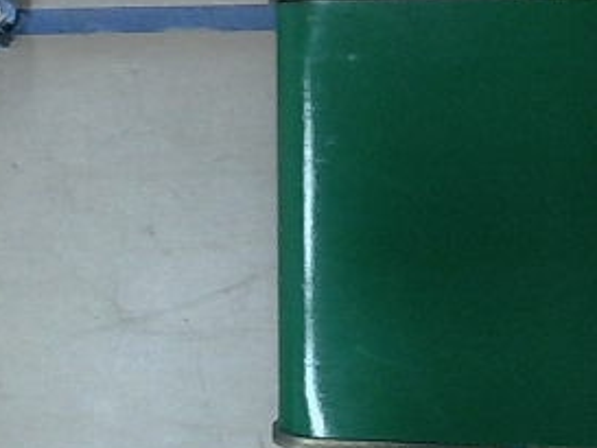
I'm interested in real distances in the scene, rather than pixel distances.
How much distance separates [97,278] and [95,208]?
0.03m

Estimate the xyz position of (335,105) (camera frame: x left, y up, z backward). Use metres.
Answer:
(-0.012, 0.038, -0.339)

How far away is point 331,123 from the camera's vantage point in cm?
34.0

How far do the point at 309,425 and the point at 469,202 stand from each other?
0.09m

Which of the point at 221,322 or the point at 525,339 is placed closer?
the point at 525,339

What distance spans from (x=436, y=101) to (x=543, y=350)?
0.09 m

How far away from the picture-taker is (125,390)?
1.410 ft

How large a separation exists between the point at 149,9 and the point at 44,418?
0.590 feet

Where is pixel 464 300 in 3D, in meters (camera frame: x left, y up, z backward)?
(-0.056, -0.026, -0.347)

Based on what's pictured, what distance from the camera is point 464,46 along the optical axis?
335mm

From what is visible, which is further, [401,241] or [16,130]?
[16,130]

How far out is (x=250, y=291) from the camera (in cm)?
42.1

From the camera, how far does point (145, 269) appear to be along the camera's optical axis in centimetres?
42.2

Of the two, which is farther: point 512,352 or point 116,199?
point 116,199

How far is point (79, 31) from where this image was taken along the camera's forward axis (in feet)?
1.35

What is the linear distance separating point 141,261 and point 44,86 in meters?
0.08

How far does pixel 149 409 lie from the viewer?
0.43 meters

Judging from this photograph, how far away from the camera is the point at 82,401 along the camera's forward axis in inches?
16.98

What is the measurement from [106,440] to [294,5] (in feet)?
0.69

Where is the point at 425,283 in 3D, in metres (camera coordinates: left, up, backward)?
(-0.042, -0.020, -0.346)

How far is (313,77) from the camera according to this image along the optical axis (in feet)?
1.11
